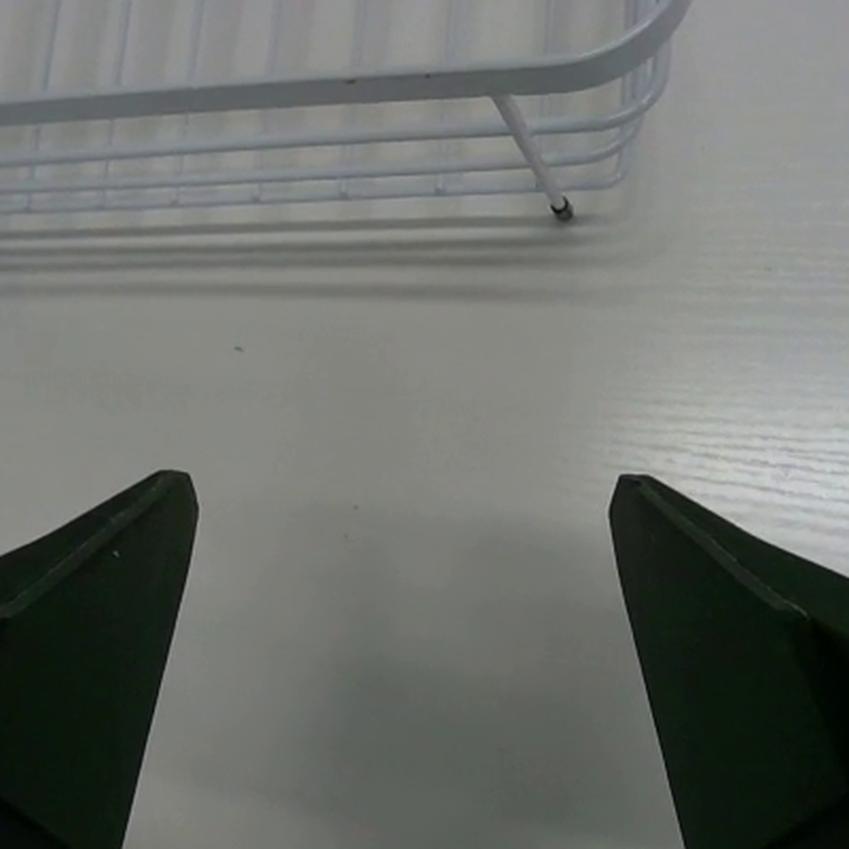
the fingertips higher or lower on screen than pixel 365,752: higher
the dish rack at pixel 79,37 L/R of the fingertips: left
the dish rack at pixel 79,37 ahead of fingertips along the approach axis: 22.9 cm
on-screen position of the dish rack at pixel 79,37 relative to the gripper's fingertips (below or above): above
